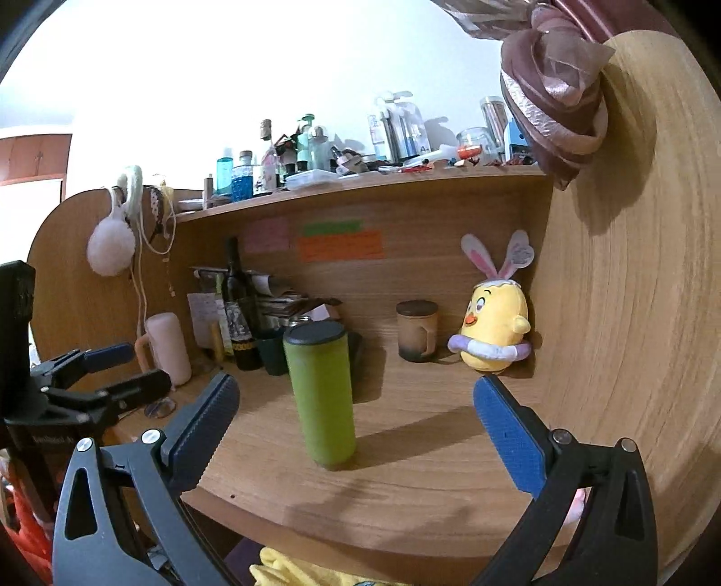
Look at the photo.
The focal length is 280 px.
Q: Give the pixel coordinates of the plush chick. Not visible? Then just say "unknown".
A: (494,334)
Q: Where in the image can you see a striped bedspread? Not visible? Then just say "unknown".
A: unknown
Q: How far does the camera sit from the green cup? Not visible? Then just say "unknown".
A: Estimated at 268 mm.
